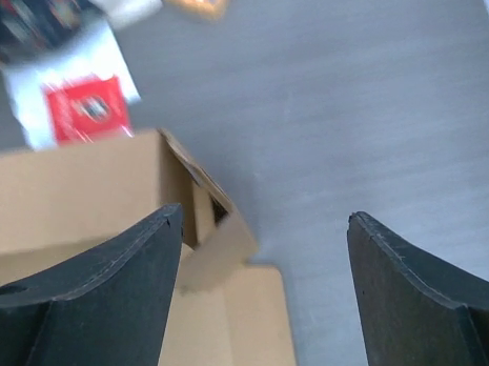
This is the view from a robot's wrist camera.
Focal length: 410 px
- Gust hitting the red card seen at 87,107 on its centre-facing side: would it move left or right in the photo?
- left
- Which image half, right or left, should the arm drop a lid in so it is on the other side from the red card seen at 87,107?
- right
